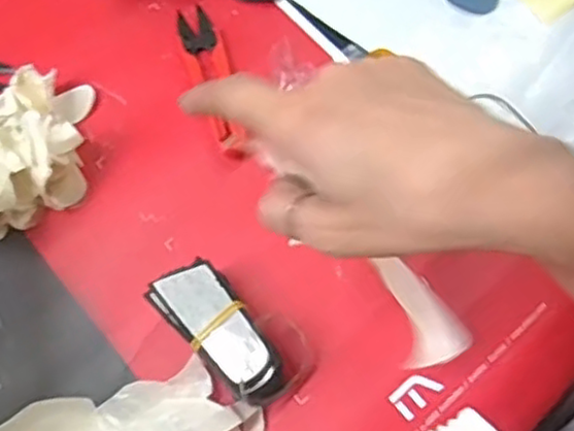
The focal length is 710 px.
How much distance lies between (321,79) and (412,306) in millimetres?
157

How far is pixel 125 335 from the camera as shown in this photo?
407 millimetres

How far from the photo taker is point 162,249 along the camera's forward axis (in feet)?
1.407

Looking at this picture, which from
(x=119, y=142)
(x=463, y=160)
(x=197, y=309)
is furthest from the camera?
(x=119, y=142)

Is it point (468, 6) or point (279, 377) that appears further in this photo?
point (468, 6)

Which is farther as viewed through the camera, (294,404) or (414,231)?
(294,404)

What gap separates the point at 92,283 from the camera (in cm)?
42.0

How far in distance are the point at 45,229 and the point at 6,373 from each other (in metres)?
0.084

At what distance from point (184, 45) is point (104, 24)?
6.0 centimetres

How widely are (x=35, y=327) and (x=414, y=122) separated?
27.2 cm

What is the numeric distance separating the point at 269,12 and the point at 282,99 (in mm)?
239

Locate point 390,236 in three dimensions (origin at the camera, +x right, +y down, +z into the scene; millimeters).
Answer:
(37, 7, 256)

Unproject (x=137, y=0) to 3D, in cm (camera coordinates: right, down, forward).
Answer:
(-10.4, -15.0, 48.4)

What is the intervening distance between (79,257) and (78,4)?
0.596ft

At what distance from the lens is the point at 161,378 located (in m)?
0.398

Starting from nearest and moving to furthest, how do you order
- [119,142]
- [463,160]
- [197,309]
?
[463,160] < [197,309] < [119,142]

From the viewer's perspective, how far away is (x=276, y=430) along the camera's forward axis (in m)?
0.394

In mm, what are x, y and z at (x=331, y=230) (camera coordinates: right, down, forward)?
(17, 5, 267)

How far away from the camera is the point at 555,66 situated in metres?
0.472

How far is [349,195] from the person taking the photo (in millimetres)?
257

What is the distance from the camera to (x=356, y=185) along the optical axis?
25.4 cm

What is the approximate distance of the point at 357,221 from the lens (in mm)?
259

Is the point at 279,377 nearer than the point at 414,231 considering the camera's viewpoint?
No
